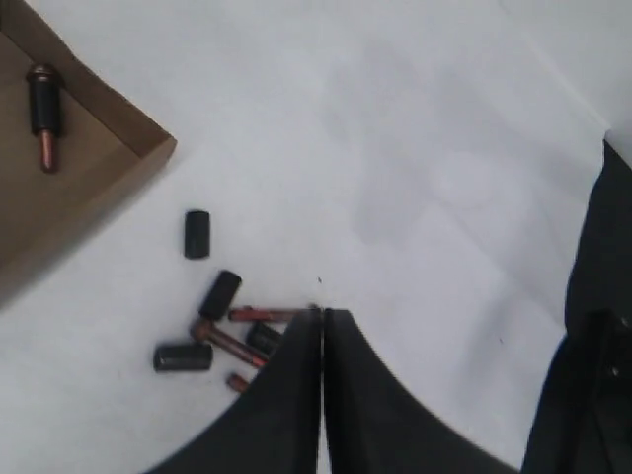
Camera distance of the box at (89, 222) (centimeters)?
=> Somewhere near 29.4 cm.
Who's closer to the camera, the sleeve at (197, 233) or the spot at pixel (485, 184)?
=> The sleeve at (197, 233) is the nearer one.
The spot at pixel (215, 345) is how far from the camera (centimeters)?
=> About 33.4 cm from the camera.
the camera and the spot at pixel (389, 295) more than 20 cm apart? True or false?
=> true
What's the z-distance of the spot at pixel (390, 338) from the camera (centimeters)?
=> Roughly 41.1 cm from the viewpoint.
